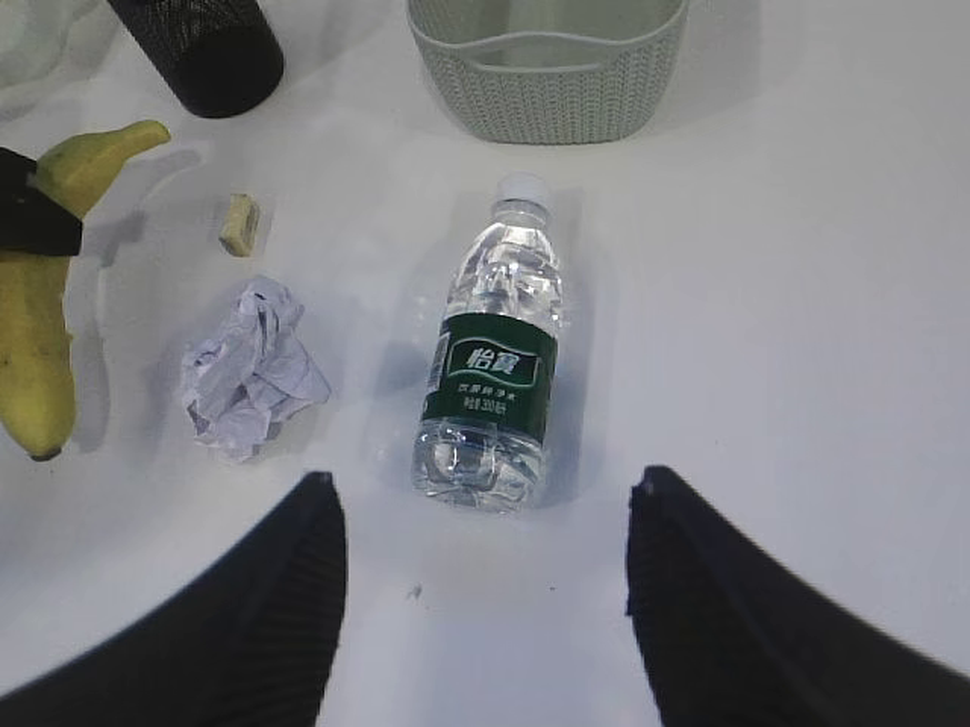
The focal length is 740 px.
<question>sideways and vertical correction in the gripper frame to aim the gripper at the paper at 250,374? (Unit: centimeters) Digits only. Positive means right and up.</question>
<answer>(-11.2, -10.0)</answer>
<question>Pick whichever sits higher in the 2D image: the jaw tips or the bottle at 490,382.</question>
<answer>the bottle at 490,382</answer>
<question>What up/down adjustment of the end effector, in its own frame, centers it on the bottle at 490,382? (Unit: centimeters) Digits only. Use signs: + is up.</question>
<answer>-8.6</answer>
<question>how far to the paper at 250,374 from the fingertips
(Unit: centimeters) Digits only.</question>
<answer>28.0</answer>
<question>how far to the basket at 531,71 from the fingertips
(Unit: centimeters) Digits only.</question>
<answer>31.1</answer>
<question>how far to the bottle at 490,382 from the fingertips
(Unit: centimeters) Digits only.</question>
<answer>21.7</answer>
